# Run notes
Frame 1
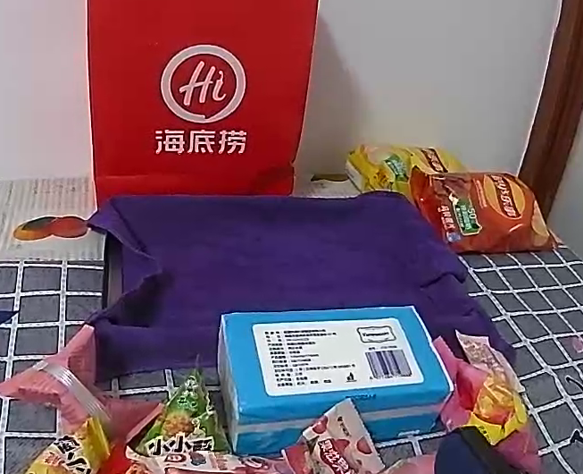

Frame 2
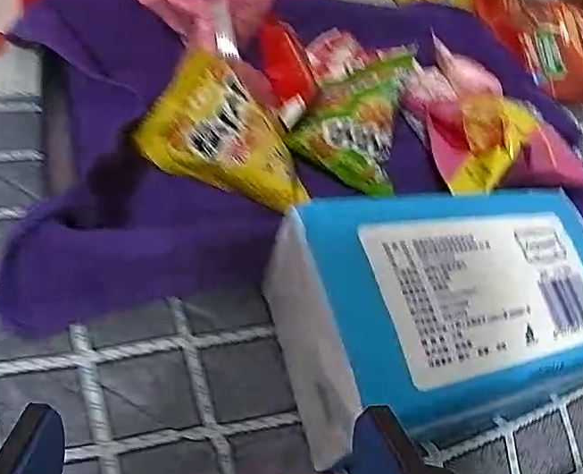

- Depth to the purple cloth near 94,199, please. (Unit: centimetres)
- 20.8cm, roughly.
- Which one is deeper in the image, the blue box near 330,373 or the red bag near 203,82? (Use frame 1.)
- the red bag
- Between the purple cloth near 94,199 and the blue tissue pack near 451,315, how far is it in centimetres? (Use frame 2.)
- It comes to 14.3cm.
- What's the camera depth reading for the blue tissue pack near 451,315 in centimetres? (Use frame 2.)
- About 19.1cm.
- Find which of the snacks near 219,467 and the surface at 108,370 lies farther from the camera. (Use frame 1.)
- The surface at 108,370 is farther.
